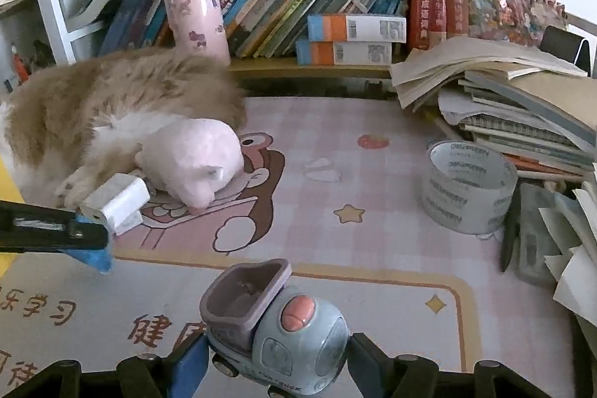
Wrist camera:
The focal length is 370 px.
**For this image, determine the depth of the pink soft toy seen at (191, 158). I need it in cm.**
30.1 cm

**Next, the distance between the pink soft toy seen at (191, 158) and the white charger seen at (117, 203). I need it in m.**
0.076 m

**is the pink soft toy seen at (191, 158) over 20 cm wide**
Nope

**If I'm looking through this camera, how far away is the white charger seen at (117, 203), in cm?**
30.0 cm

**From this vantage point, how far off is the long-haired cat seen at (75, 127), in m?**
0.402 m

